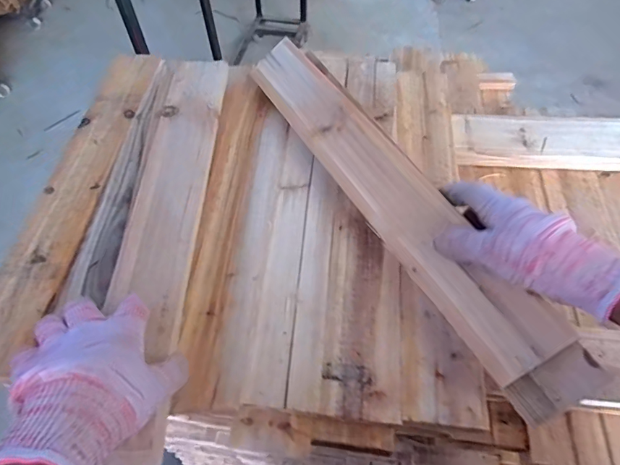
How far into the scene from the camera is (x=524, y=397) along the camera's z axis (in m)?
0.36

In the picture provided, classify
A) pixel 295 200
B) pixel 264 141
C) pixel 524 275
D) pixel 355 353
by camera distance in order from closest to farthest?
pixel 524 275, pixel 355 353, pixel 295 200, pixel 264 141

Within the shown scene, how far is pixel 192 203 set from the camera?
1.528ft

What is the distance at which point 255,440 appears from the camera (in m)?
0.38

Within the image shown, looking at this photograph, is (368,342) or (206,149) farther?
(206,149)

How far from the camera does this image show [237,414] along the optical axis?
38.7 cm

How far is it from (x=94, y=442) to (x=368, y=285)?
0.28m

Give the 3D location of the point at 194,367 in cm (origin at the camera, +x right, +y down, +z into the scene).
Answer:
(-11.0, 12.7, 39.8)

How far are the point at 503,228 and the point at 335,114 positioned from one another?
0.24m

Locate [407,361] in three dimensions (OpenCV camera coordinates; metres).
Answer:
(0.090, 0.120, 0.402)

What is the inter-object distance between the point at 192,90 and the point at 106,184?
0.17 meters

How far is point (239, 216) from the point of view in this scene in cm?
49.3

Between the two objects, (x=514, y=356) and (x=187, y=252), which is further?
(x=187, y=252)

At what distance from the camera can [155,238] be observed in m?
0.44

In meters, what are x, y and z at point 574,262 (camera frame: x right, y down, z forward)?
(0.196, 0.022, 0.330)

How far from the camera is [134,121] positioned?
1.885 feet

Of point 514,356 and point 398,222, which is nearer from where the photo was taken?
point 514,356

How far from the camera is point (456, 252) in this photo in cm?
38.7

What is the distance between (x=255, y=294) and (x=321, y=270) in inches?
2.91

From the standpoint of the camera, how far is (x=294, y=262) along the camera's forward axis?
46.0cm

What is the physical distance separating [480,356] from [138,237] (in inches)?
13.65

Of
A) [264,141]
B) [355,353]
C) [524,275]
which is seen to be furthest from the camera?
[264,141]

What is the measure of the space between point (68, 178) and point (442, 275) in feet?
1.48
